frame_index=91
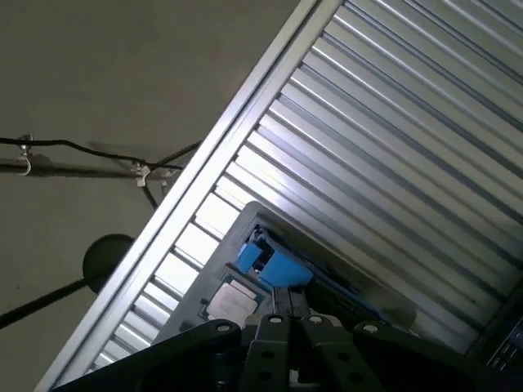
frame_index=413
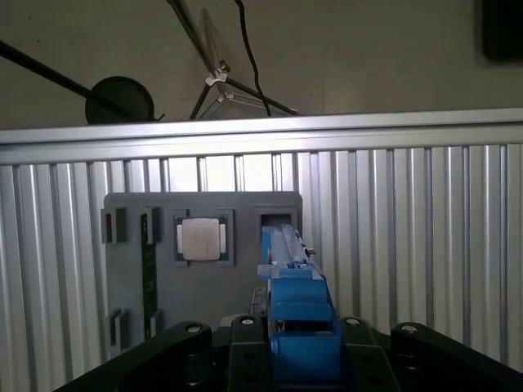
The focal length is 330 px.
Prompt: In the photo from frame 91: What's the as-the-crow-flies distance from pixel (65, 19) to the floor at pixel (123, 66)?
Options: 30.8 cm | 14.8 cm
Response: 30.8 cm

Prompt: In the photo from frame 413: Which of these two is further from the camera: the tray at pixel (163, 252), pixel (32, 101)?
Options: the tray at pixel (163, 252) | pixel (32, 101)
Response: pixel (32, 101)

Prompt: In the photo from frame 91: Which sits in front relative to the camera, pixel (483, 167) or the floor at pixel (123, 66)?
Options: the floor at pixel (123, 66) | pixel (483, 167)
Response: pixel (483, 167)

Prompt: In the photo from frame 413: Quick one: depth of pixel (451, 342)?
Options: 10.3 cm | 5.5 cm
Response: 10.3 cm

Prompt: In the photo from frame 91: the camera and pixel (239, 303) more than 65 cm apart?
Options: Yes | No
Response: No

